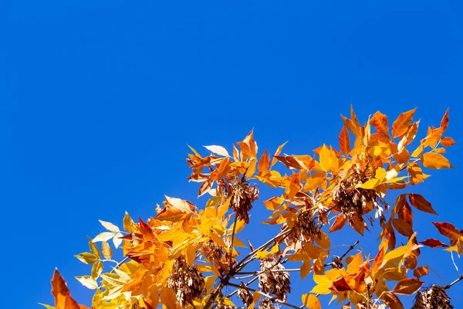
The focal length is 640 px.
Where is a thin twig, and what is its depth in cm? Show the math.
Location: (260, 272)
Edges: (234, 278), (300, 269)
Size in pixels = sqrt((300 - 234)^2 + (278 - 269)^2) = 67 px
Physical size ≈ 16.8 cm
Depth = focal length * physical size / size in pixels = 640 * 16.8 / 67 = 160.5 cm
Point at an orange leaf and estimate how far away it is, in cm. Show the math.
Location: (407, 286)
Edges: (392, 290), (423, 282)
Size in pixels = sqrt((423 - 392)^2 + (290 - 282)^2) = 32 px
Physical size ≈ 6.5 cm
Depth = focal length * physical size / size in pixels = 640 * 6.5 / 32 = 130.0 cm
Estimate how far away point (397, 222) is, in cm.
147.4
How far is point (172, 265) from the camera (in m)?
1.480
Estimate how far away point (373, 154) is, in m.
1.424
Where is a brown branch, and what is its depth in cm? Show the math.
Location: (231, 241)
Edges: (230, 270), (235, 213)
Size in pixels = sqrt((235 - 230)^2 + (270 - 213)^2) = 57 px
Physical size ≈ 14.1 cm
Depth = focal length * physical size / size in pixels = 640 * 14.1 / 57 = 158.3 cm
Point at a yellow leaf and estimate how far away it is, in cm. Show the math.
Location: (435, 161)
Edges: (421, 157), (452, 166)
Size in pixels = sqrt((452 - 421)^2 + (166 - 157)^2) = 32 px
Physical size ≈ 7.2 cm
Depth = focal length * physical size / size in pixels = 640 * 7.2 / 32 = 144.0 cm
